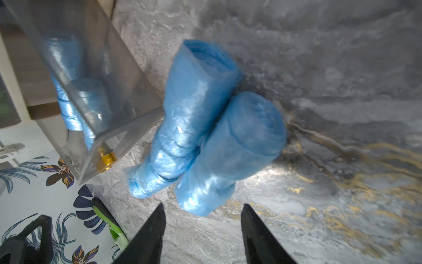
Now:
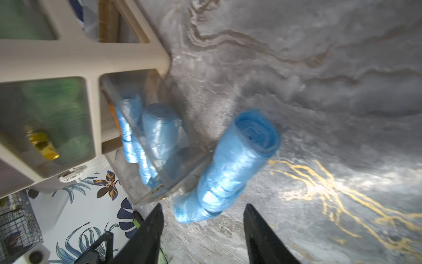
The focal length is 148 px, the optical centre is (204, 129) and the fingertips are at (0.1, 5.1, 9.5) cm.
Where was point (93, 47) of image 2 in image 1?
out of view
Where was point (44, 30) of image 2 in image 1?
out of view
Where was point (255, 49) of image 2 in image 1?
out of view
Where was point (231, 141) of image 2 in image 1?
[179, 66]
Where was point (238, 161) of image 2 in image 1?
[189, 95]
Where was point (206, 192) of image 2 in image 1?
[158, 152]
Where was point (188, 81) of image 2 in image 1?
[139, 16]
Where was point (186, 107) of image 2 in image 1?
[138, 55]
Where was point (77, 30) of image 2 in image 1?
out of view
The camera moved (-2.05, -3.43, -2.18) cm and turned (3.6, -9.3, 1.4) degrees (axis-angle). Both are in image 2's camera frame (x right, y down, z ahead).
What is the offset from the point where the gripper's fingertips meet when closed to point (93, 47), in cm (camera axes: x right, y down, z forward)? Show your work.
Match in image 1: out of view, so can't triangulate
Estimated depth ≈ 12.3 cm
Right of the camera ≈ -9.2 cm
Down from the camera ≈ -6.3 cm
From the fingertips = (right, down, depth) − fingertips = (-9.2, -6.3, 12.3) − (0.1, 5.1, 9.5) = (-9.3, -11.4, 2.8) cm
Is that point where the fingertips would close? no
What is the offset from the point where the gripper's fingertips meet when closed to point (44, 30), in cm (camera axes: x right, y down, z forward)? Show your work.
Match in image 1: out of view, so can't triangulate
Estimated depth ≈ 12.4 cm
Right of the camera ≈ -13.5 cm
Down from the camera ≈ -7.8 cm
From the fingertips = (right, down, depth) − fingertips = (-13.5, -7.8, 12.4) − (0.1, 5.1, 9.5) = (-13.6, -12.9, 2.9) cm
Is that point where the fingertips would close? no
